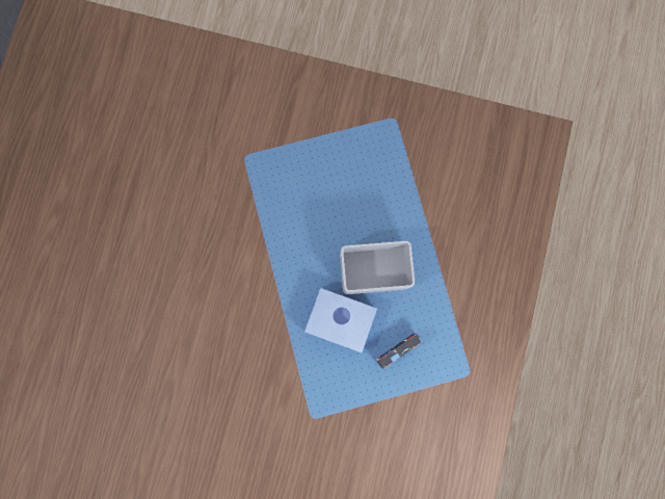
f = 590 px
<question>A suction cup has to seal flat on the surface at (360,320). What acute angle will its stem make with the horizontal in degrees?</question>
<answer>Roughly 90 degrees.</answer>
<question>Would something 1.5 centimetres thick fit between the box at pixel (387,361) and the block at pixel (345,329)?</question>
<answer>Yes.</answer>
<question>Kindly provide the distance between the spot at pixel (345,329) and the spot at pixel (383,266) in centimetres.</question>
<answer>Roughly 13.8 centimetres.</answer>
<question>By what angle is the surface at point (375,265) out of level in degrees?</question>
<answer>Roughly 0 degrees.</answer>
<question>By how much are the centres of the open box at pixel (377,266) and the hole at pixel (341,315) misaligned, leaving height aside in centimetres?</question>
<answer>Roughly 10.4 centimetres.</answer>
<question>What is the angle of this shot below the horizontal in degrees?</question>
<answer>Roughly 83 degrees.</answer>
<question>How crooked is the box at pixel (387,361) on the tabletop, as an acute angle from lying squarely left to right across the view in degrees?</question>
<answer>Roughly 34 degrees.</answer>
